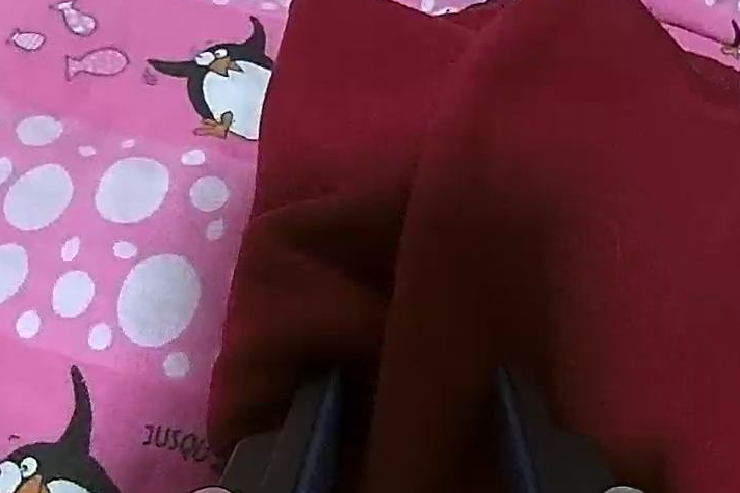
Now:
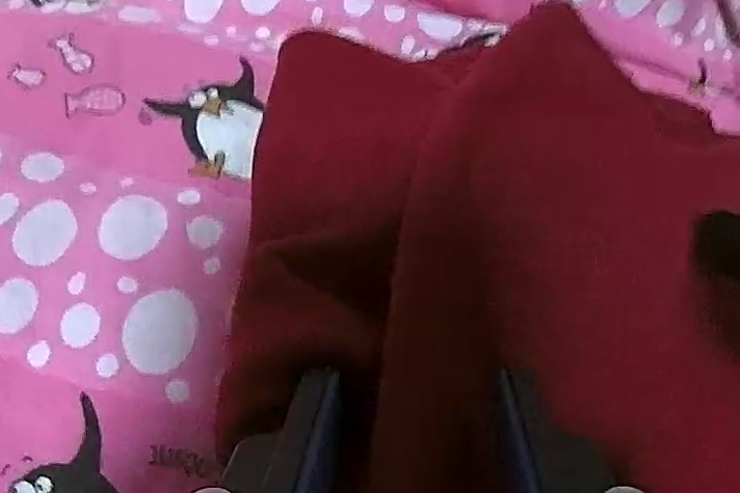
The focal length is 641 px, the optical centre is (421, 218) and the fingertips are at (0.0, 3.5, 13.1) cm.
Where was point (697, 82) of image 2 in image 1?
[731, 43]
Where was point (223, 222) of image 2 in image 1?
[229, 184]
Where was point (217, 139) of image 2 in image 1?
[225, 99]
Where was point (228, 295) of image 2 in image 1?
[230, 262]
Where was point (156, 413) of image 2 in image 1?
[152, 389]
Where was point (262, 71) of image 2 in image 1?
[273, 29]
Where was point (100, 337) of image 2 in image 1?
[94, 306]
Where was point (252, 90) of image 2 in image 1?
[262, 48]
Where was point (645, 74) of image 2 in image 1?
[678, 32]
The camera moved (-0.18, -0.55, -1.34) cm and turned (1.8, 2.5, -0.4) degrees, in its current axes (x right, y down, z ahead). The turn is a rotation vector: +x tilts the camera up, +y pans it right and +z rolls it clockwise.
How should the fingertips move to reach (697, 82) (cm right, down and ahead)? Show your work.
Same point in image 1: (731, 43)
Lens distortion: too large to triangulate
Depth by eye ≈ 29.4 cm
Right of the camera ≈ 13.8 cm
Down from the camera ≈ -6.8 cm
Offset = (right, down, depth) - fingertips = (13.8, -6.8, 29.4) - (0.0, 3.5, 13.1) = (13.8, -10.3, 16.3) cm
If I closed now, would that point be between the fingertips? no
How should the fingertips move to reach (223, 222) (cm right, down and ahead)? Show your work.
Same point in image 1: (229, 184)
Lens distortion: small
Without the rotation = (229, 184) rotated by (-1.8, -2.5, 0.4) degrees = (199, 202)
Disparity in x = 199 - 223 = -24 px
Pixels from centre = 199 - 421 = -222 px
Depth = (focal length · move right - pixels from centre · move ahead) / disparity = (641 · (-0.18) - (-222) · (-1.34)) / (-24) = (-115.38 - 297.48) / (-24) = -412.86 / (-24) = 17.2 cm
Right of the camera ≈ -5.5 cm
Down from the camera ≈ 0.1 cm
Offset = (right, down, depth) - fingertips = (-5.5, 0.1, 17.2) - (0.0, 3.5, 13.1) = (-5.5, -3.4, 4.1) cm
If I closed now, would that point be between the fingertips? no
